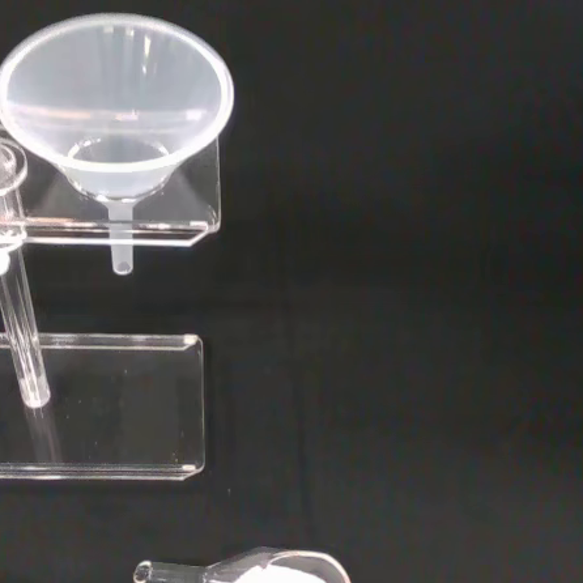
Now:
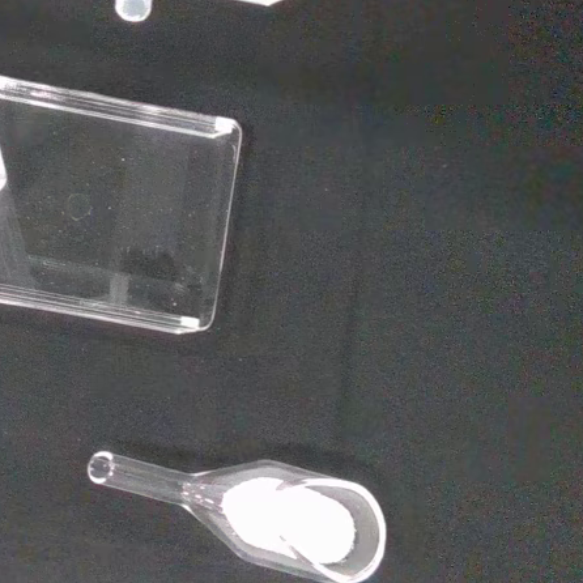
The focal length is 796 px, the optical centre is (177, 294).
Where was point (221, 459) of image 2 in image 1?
[227, 555]
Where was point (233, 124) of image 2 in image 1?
[195, 338]
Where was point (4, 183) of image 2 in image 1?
[49, 397]
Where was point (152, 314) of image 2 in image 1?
[161, 468]
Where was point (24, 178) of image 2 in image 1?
[61, 393]
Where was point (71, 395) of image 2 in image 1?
[113, 532]
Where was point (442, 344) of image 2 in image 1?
[368, 458]
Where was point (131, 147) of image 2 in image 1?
[130, 362]
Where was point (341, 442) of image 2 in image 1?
[310, 535]
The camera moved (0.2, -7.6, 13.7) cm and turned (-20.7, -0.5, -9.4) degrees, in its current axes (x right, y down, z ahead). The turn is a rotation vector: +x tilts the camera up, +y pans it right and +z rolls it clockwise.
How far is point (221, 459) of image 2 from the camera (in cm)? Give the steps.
Same point in image 1: (227, 555)
Lens distortion: small
Corrected for the turn = (227, 555) rotated by (20.7, 0.5, 9.4) degrees = (213, 265)
Parallax in y = 265 - 459 = -194 px
Pixels from centre = 265 - 294 = -29 px
Depth = (focal length × move down - pixels from centre × move ahead) / parallax = (796 × (-7.6) - (-29) × 13.7) / (-194) = (-6049.6 - (-397.3)) / (-194) = -5652.3 / (-194) = 29.1 cm
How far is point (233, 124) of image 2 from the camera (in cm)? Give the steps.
Same point in image 1: (195, 338)
Lens distortion: small
Corrected for the turn = (195, 338) rotated by (20.7, 0.5, 9.4) degrees = (220, 47)
Parallax in y = 47 - 124 = -77 px
Pixels from centre = 47 - 294 = -247 px
Depth = (focal length × move down - pixels from centre × move ahead) / parallax = (796 × (-7.6) - (-247) × 13.7) / (-77) = (-6049.6 - (-3383.9)) / (-77) = -2665.7 / (-77) = 34.6 cm
